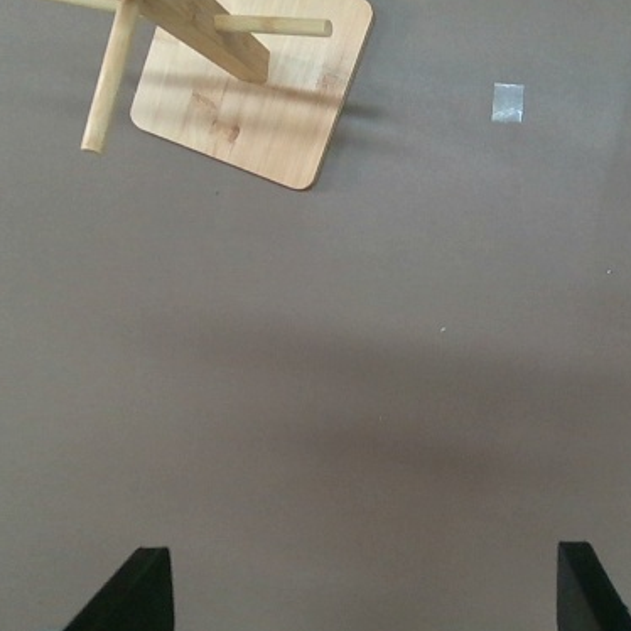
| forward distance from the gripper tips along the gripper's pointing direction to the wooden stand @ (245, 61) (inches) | 12.7 |
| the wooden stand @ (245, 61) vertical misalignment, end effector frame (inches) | 8.5 up |
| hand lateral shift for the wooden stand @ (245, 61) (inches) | 4.3 to the left |
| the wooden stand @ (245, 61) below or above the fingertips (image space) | above |
